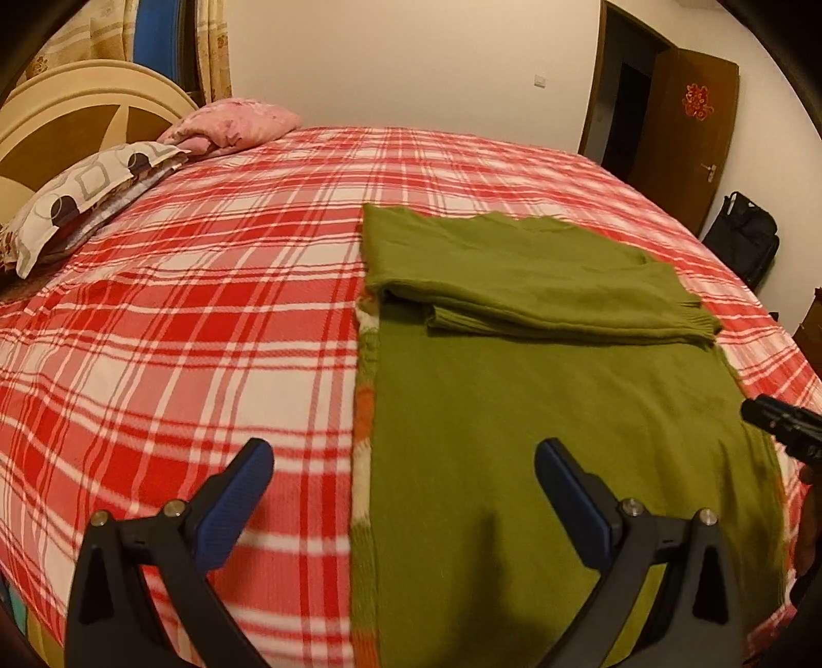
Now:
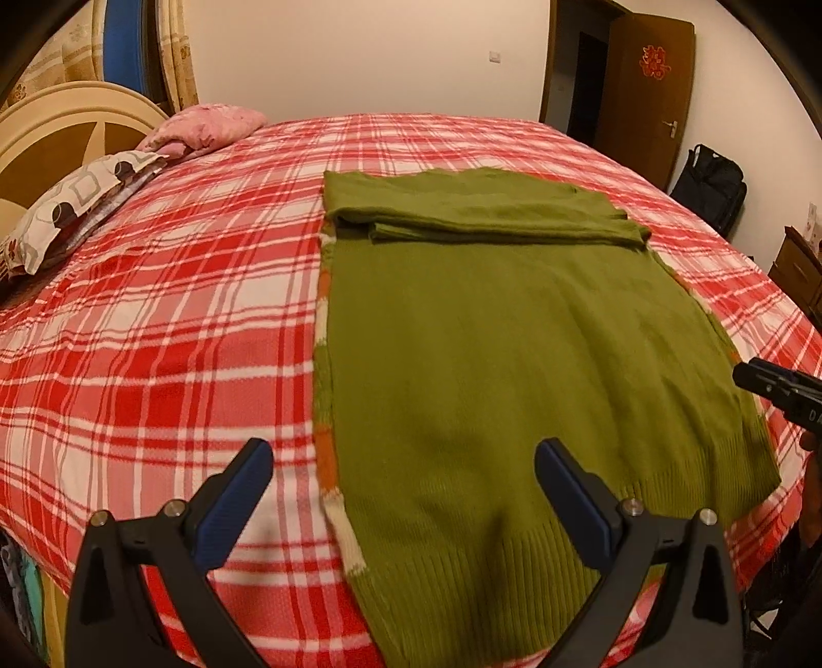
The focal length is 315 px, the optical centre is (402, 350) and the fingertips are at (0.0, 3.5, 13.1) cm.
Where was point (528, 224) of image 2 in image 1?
[612, 319]
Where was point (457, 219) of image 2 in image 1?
[537, 309]
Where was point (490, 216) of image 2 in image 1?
[571, 303]
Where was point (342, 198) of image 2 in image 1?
[387, 249]
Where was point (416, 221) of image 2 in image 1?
[490, 310]
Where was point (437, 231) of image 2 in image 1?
[513, 325]
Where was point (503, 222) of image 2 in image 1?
[587, 316]
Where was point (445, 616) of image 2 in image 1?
out of view
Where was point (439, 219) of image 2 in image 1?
[517, 310]
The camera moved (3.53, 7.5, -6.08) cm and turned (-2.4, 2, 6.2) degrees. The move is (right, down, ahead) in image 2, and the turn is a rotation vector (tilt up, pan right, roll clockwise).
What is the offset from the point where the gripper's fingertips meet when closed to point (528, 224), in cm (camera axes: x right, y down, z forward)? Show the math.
Match in image 1: (612, 319)
Lens distortion: too large to triangulate
Depth ≈ 28.5 cm
Right of the camera ≈ 12.9 cm
Down from the camera ≈ -12.9 cm
Offset = (right, down, depth) − fingertips = (12.9, -12.9, 28.5) − (0.0, 3.5, 13.1) = (12.9, -16.4, 15.4) cm
Would the fingertips close on that exact spot? no
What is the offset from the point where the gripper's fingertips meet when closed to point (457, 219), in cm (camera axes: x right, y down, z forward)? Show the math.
Match in image 1: (537, 309)
Lens distortion: too large to triangulate
Depth ≈ 27.7 cm
Right of the camera ≈ 5.2 cm
Down from the camera ≈ -12.4 cm
Offset = (right, down, depth) − fingertips = (5.2, -12.4, 27.7) − (0.0, 3.5, 13.1) = (5.2, -15.9, 14.6) cm
Would the fingertips close on that exact spot? no
